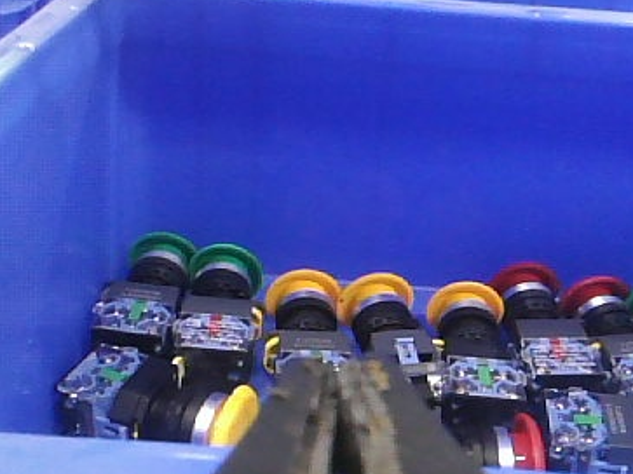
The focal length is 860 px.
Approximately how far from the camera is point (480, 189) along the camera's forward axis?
17.47 inches

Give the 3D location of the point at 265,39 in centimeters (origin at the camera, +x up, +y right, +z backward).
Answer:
(9.5, -2.4, -41.3)

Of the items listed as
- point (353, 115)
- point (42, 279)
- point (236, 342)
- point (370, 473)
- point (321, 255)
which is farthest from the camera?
point (321, 255)

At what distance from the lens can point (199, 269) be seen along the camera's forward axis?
433 mm

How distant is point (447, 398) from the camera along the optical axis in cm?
36.3

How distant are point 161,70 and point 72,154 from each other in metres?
0.081

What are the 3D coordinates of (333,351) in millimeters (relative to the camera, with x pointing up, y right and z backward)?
(-51, 8, -385)

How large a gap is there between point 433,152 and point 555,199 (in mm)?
70

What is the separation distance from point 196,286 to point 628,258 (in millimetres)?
230

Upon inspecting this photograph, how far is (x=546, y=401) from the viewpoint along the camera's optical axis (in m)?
0.369

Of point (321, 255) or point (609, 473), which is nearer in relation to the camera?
point (609, 473)

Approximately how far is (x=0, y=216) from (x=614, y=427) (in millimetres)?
251

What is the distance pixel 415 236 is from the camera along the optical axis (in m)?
0.458

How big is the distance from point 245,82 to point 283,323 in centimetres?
11.9

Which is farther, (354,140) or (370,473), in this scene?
(354,140)

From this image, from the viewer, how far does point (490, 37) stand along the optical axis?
0.408 m

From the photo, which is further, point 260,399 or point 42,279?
point 260,399

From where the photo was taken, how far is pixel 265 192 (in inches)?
17.66

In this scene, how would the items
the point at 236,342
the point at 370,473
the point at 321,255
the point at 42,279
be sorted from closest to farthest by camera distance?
the point at 370,473 → the point at 42,279 → the point at 236,342 → the point at 321,255

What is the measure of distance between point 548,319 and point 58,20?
0.863 feet

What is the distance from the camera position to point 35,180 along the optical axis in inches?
12.57

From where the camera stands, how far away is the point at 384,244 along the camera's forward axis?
461 millimetres

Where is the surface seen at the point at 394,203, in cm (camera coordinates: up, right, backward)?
(1.8, 4.1, -44.9)
